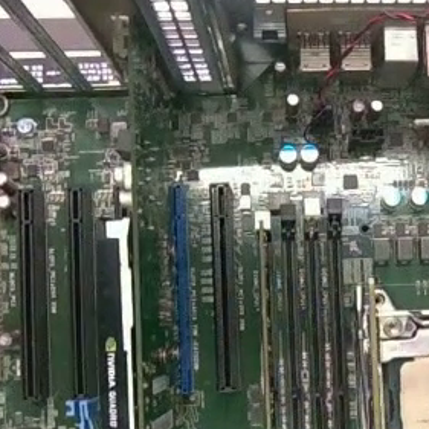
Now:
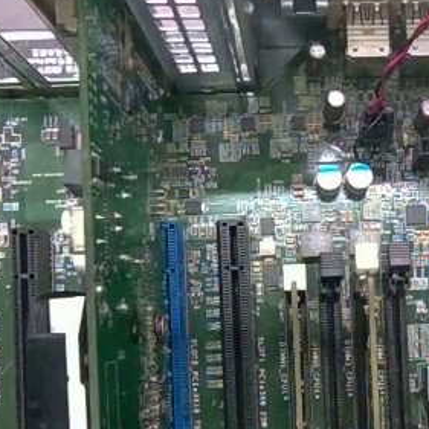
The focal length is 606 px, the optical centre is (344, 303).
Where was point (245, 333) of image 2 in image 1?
[229, 263]
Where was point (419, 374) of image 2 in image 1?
[352, 294]
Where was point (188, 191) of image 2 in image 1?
[189, 164]
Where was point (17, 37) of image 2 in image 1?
[74, 54]
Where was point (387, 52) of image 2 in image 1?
[327, 67]
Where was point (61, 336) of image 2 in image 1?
[116, 240]
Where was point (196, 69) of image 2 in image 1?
[195, 79]
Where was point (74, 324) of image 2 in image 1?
[123, 234]
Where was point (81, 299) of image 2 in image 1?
[128, 220]
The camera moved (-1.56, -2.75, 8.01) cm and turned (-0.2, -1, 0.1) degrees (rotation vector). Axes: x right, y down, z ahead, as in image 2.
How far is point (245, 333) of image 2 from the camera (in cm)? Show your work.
Same point in image 1: (229, 263)
Lens distortion: small
Without the rotation = (229, 263) rotated by (0.2, 1, -0.1) degrees = (240, 261)
Shift in y = 261 - 333 = -72 px
Pixels from centre = 261 - 303 = -42 px
Depth = (focal length · move down - pixels from centre · move ahead) / shift = (606 · (-2.75) - (-42) · 8.01) / (-72) = (-1666.5 - (-336.42)) / (-72) = -1330.08 / (-72) = 18.5 cm
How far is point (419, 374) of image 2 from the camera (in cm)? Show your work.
Same point in image 1: (352, 294)
Lens distortion: small
Without the rotation = (352, 294) rotated by (0.2, 1, -0.1) degrees = (363, 292)
Shift in y = 292 - 374 = -82 px
Pixels from centre = 292 - 303 = -11 px
Depth = (focal length · move down - pixels from centre · move ahead) / shift = (606 · (-2.75) - (-11) · 8.01) / (-82) = (-1666.5 - (-88.11)) / (-82) = -1578.39 / (-82) = 19.2 cm
